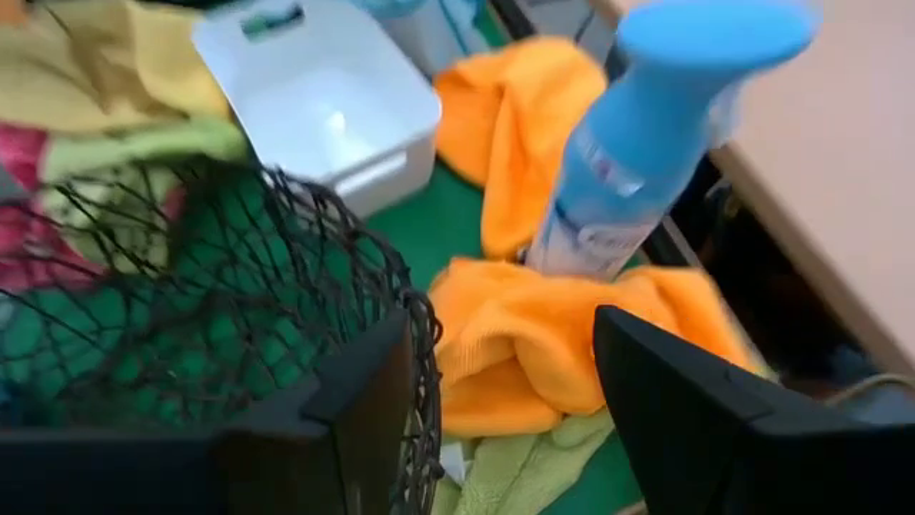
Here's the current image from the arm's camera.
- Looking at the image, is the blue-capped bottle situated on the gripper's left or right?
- right
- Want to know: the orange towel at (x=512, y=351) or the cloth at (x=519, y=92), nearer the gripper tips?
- the orange towel
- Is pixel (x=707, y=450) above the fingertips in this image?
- no
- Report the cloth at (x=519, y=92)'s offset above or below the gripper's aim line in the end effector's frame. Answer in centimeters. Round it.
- up by 5 cm
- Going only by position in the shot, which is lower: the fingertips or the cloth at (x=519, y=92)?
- the fingertips
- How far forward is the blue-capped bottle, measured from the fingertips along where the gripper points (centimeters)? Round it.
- 8 cm
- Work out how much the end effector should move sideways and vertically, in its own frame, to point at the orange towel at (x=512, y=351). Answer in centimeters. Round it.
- right by 2 cm, down by 8 cm
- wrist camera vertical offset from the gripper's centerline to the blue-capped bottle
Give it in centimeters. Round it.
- up by 7 cm
